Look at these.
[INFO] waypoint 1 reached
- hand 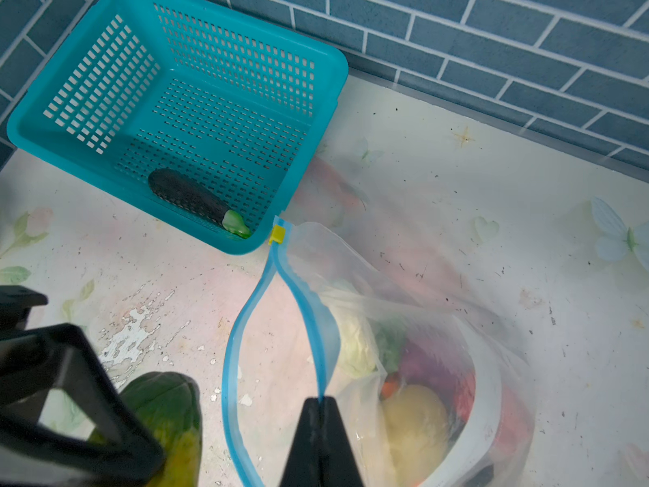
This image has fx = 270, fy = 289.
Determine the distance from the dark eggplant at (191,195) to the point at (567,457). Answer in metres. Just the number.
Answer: 0.55
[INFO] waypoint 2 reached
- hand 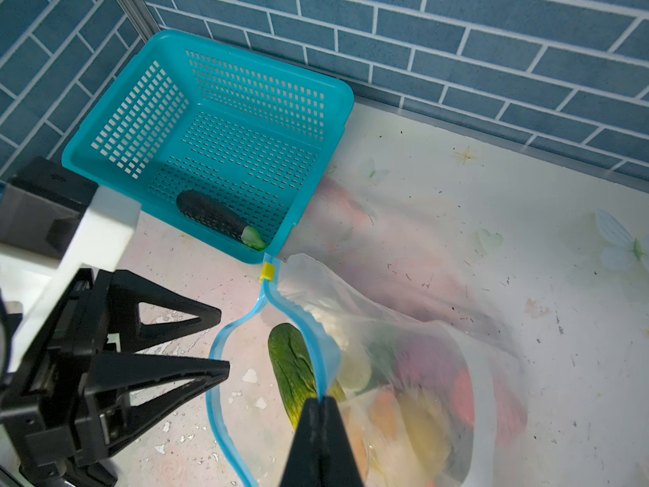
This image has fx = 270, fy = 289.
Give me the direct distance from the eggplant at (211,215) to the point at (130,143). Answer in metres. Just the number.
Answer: 0.19
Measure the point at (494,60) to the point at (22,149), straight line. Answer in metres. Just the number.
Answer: 0.78
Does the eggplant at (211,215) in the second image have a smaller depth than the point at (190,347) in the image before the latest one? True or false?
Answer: false
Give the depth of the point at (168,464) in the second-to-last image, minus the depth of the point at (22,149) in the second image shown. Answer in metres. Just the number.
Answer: -0.38
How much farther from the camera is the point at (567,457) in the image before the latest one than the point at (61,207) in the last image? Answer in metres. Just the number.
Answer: 0.19
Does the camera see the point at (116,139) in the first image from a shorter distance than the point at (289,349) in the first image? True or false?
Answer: false
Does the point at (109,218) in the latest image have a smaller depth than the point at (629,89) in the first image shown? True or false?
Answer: true
